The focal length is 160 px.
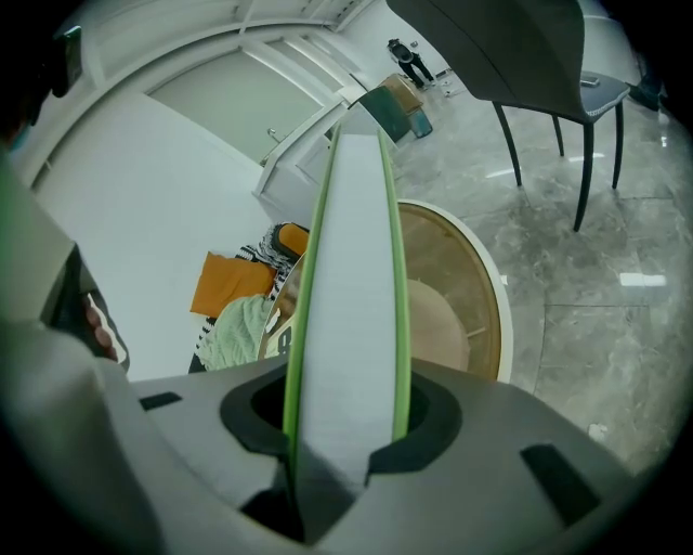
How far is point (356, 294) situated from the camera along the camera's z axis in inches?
3.01

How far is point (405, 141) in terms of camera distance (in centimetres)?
148.3

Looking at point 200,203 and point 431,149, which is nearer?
point 200,203

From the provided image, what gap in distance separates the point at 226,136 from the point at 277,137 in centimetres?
51.0

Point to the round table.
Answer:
[476,315]

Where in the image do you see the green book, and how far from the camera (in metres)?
(347, 272), 0.080 metres

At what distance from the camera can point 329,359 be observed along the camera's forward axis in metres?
0.066

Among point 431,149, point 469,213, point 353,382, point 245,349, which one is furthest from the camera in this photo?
point 431,149

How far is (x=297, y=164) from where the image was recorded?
804 mm

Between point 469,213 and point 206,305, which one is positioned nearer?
point 469,213

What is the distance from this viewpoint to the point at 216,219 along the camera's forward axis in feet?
3.082

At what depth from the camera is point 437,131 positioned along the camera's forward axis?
112.9cm

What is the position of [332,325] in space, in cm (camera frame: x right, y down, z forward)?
(-0.6, 2.5, 7.1)

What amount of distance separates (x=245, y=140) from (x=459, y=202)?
179.2 centimetres

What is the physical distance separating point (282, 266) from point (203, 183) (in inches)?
35.97

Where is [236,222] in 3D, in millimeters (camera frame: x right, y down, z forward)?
(-788, -336, 1027)

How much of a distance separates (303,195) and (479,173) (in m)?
1.033

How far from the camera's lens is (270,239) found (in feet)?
2.113

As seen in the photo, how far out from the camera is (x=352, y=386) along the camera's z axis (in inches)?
2.44
